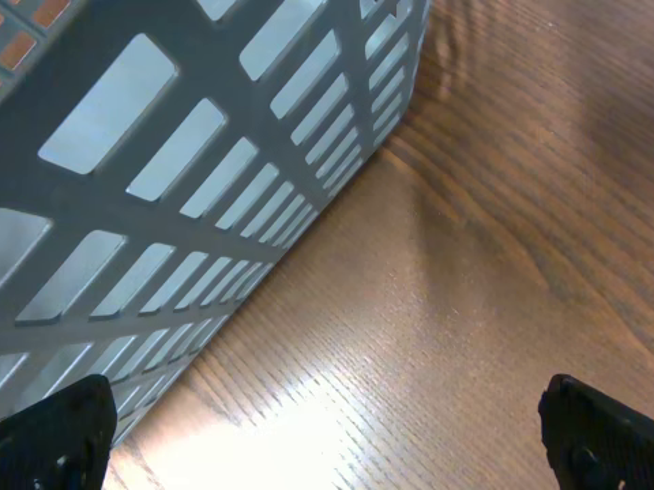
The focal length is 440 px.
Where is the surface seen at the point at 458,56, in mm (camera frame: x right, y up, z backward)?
(84, 120, -282)

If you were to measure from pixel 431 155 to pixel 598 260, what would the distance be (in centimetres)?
11.2

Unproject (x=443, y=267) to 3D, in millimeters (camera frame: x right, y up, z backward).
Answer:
(69, -13, -263)

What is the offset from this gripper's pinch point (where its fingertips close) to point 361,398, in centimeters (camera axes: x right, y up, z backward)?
(2.2, -5.6, -16.5)

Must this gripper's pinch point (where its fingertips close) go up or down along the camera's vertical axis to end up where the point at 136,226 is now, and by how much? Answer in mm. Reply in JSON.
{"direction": "up", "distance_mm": 38}

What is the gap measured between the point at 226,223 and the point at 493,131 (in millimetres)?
196

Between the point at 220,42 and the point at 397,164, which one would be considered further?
the point at 397,164

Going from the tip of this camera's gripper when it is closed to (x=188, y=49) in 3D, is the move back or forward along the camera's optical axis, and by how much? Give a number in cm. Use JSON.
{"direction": "back", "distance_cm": 2.0}

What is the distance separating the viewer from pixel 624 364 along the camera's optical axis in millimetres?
237

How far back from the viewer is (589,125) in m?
0.260

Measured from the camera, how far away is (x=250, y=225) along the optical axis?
15.8cm

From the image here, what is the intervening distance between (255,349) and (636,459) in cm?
23.3

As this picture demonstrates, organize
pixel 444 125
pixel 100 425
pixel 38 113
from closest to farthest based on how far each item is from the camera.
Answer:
pixel 38 113 → pixel 100 425 → pixel 444 125

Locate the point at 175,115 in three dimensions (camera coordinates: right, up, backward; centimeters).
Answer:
(-2.9, 2.5, -8.4)

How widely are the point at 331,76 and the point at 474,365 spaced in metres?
0.190

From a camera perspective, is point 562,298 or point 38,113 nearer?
point 38,113

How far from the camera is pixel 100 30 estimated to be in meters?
0.061

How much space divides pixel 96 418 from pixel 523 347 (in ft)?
0.735

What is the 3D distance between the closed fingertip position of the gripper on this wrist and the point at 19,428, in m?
0.054

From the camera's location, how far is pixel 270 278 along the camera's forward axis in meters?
0.282

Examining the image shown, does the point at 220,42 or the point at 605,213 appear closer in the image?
the point at 220,42

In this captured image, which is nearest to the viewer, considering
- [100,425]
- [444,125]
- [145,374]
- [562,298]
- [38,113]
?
[38,113]

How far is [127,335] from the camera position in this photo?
14.3cm

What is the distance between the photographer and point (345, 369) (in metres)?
0.264

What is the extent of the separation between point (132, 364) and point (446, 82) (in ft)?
0.786

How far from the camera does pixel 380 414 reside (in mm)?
256

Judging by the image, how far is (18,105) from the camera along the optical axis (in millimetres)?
59
